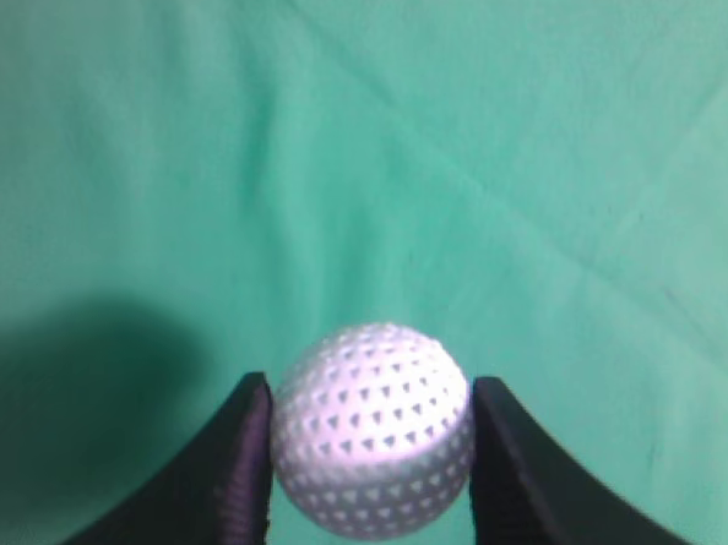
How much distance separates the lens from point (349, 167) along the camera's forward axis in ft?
0.835

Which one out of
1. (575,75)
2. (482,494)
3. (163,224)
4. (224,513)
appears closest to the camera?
(224,513)

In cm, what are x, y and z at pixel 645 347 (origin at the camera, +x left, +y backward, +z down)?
(-11.0, -23.7, 2.9)

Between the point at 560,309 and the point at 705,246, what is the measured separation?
60 mm

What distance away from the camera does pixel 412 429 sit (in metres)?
0.100

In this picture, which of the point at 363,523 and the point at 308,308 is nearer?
the point at 363,523

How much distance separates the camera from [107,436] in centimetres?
26.9

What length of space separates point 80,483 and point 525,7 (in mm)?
278

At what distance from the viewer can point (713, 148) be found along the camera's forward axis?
0.233 metres

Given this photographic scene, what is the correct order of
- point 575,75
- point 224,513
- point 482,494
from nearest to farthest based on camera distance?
point 224,513 → point 482,494 → point 575,75

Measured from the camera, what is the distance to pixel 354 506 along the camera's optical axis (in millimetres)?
100

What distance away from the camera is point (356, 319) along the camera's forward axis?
25.4 centimetres

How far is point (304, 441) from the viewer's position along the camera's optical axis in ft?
0.333

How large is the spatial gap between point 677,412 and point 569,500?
18.7 cm

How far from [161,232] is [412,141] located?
11.7 cm

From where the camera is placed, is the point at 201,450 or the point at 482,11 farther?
the point at 482,11

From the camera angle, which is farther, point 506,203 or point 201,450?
point 506,203

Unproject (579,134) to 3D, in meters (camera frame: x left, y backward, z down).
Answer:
(-0.087, -0.241, -0.056)

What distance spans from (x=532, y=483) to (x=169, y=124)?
234 millimetres

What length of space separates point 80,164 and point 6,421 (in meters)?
0.119

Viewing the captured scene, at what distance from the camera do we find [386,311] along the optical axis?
0.252 m

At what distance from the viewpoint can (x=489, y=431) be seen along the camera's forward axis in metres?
0.097

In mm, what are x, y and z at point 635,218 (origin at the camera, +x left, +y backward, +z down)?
(-108, -238, -21)
